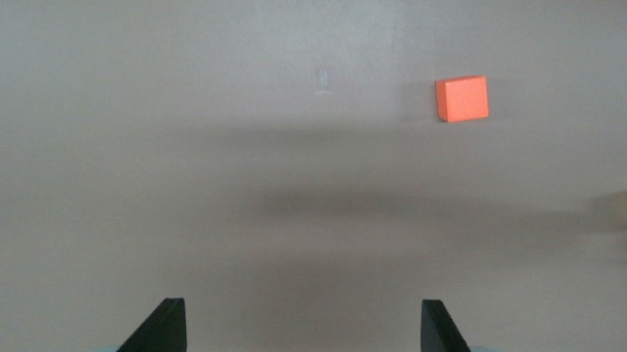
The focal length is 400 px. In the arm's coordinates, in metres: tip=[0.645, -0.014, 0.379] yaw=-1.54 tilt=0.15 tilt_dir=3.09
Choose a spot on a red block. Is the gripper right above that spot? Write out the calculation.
Red block: at (461, 95)
Where the gripper would land: (325, 135)
Gap right in the picture ≈ 0.164 m
Gap up in the picture ≈ 0.056 m
Picture right, in the arm's axes = (cos(yaw), sin(yaw)) = (cos(-1.54), sin(-1.54)) = (0.031, -1.000)
Picture up, in the arm's axes = (-sin(yaw), cos(yaw)) = (1.000, 0.031)
Move = gap right × picture right + gap up × picture up = 0.164 × (0.031, -1.000) + 0.056 × (1.000, 0.031) = (0.061, -0.162) m
Target = tip + move = (0.645, -0.014) + (0.061, -0.162) = (0.706, -0.176) m
Distance to move = √(0.061² + (-0.162)²) = 0.173 m
Lined up (within 0.02 m)? 0.173 ≥ 0.02, so no
